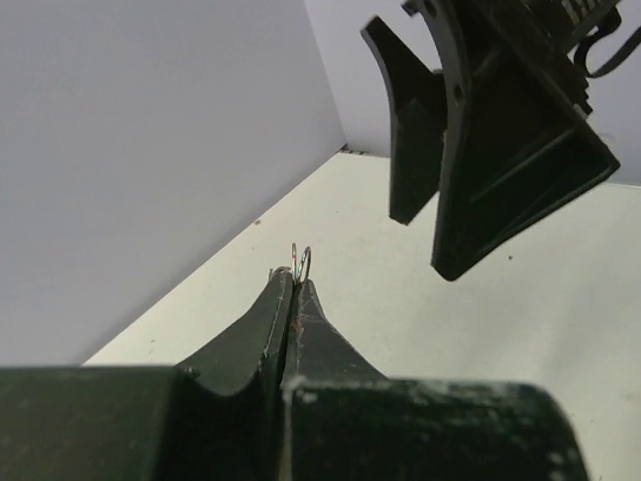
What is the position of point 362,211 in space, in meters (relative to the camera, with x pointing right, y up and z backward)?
(0.072, 0.050, -0.803)

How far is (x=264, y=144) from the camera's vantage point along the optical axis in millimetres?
879

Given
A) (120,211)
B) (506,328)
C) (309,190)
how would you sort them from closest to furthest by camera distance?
(506,328) → (120,211) → (309,190)

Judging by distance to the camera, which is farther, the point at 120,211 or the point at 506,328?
the point at 120,211

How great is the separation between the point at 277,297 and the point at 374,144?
3.028ft

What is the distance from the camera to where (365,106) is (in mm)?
955

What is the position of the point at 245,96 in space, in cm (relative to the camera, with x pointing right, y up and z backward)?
(-13.4, 25.9, -82.5)

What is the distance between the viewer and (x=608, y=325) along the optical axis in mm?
492

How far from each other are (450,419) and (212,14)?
2.714 feet

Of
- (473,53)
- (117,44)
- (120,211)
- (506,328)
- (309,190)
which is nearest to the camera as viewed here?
(473,53)

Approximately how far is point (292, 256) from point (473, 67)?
599mm

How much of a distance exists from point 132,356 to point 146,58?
44.7 centimetres

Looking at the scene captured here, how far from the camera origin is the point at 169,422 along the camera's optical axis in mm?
34

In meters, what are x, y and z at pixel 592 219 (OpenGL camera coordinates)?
(0.362, 0.028, -0.621)

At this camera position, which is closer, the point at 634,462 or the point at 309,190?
the point at 634,462

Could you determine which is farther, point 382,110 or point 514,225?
point 382,110

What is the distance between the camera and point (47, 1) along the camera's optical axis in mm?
572

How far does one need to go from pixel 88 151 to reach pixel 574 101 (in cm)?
64.0

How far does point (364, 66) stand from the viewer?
88.9 centimetres

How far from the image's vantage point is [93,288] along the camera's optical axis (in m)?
0.70

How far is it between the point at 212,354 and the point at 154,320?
27.76 inches

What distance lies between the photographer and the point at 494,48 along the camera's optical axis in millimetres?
171

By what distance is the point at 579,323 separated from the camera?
0.51 metres
